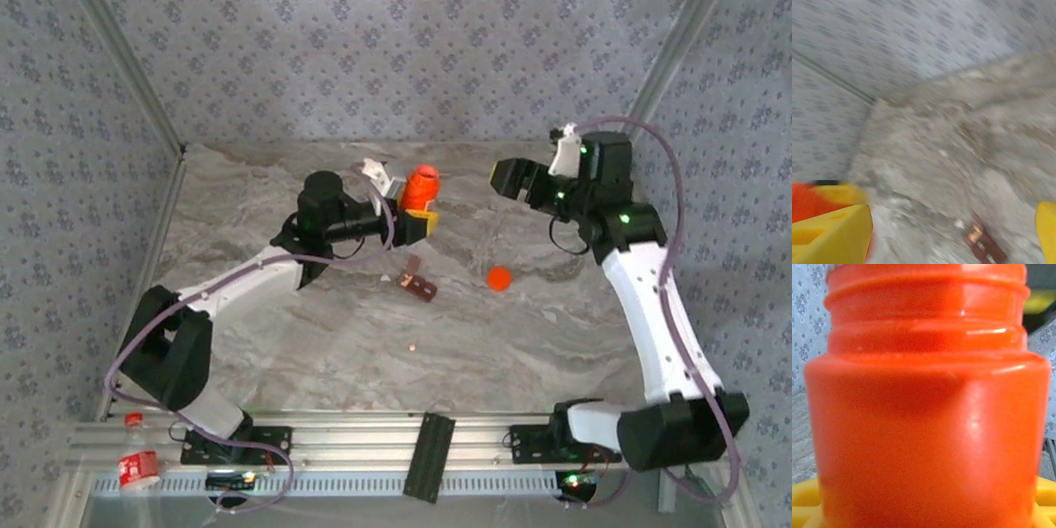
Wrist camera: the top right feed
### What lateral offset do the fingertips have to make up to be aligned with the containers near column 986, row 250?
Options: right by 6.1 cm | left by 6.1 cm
right by 6.1 cm

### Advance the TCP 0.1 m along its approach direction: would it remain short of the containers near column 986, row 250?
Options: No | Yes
Yes

